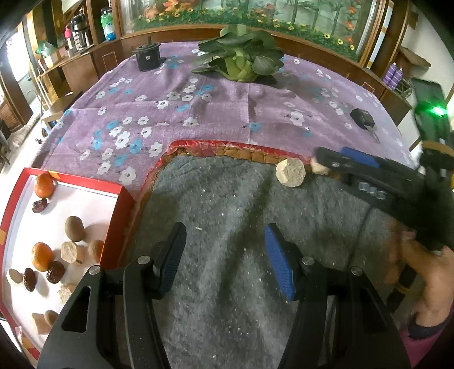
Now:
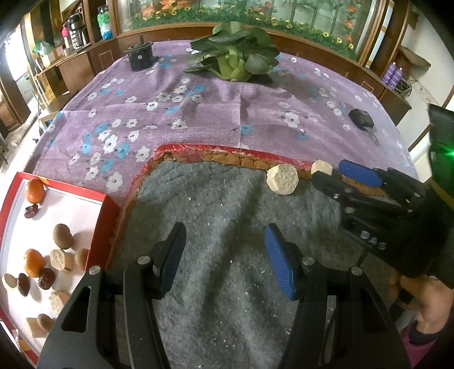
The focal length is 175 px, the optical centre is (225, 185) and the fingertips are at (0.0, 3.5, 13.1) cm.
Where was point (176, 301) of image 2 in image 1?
[191, 289]
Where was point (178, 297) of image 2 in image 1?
[194, 285]
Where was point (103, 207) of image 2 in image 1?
[119, 198]
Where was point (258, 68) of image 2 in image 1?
[265, 69]
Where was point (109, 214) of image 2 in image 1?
[124, 205]
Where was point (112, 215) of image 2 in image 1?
[128, 207]
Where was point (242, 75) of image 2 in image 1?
[248, 76]
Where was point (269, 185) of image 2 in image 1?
[278, 178]
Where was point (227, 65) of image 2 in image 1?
[235, 67]
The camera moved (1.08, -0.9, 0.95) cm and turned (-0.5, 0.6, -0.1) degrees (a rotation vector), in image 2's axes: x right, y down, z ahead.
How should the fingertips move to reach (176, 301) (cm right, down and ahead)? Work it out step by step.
In image 1: (191, 289)
Lens distortion: too large to triangulate
Depth by eye ≈ 11.7 cm
Right of the camera ≈ -4.0 cm
Down from the camera ≈ 9.5 cm
From the fingertips = (right, down, depth) - fingertips = (-4.0, 9.5, 11.7) - (0.0, 3.5, 13.1) = (-4.0, 6.0, -1.4) cm
If I closed now, would that point be between the fingertips? no
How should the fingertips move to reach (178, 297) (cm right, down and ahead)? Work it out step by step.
In image 1: (194, 285)
Lens distortion: too large to triangulate
Depth by eye ≈ 11.9 cm
Right of the camera ≈ -3.8 cm
Down from the camera ≈ 9.2 cm
From the fingertips = (right, down, depth) - fingertips = (-3.8, 9.2, 11.9) - (0.0, 3.5, 13.1) = (-3.8, 5.7, -1.2) cm
If I closed now, would that point be between the fingertips? no
